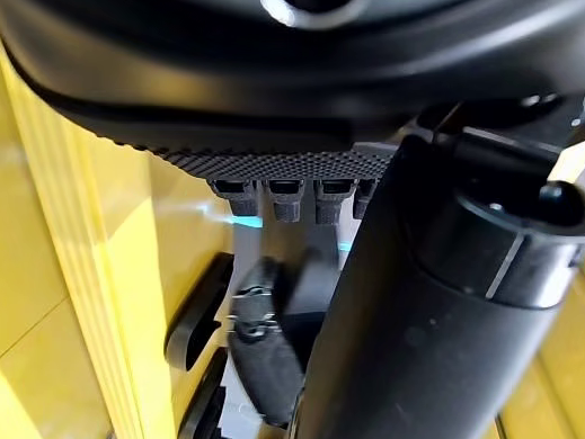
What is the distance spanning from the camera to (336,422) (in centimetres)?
7.4

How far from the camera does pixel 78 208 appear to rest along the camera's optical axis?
0.34m

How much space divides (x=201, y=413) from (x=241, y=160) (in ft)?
2.92

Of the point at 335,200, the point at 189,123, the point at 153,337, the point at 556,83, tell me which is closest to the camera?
the point at 556,83

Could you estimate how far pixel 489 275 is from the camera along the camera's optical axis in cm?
5.0

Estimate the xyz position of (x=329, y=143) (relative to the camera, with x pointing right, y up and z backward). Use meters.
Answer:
(0.008, 0.015, -0.070)

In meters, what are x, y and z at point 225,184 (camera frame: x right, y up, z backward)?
(-0.023, 0.012, -0.122)

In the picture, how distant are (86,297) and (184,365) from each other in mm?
256

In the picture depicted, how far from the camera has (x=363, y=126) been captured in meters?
0.06

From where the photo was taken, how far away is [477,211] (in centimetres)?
4.9

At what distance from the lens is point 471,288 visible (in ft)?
0.17

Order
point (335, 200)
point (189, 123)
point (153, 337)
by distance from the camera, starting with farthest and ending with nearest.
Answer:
point (153, 337)
point (335, 200)
point (189, 123)

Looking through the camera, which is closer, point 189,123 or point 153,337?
point 189,123

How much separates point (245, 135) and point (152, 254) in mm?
458

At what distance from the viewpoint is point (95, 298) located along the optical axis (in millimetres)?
409

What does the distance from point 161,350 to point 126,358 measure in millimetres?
116

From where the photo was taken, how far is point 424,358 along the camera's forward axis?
0.192 ft

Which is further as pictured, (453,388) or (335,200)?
(335,200)

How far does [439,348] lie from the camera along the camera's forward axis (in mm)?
57

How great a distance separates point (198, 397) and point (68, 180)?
69.5cm

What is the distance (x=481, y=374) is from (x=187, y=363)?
63.1cm

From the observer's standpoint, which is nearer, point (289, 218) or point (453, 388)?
point (453, 388)

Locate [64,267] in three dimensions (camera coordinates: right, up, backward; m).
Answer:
(-0.249, -0.054, -0.388)
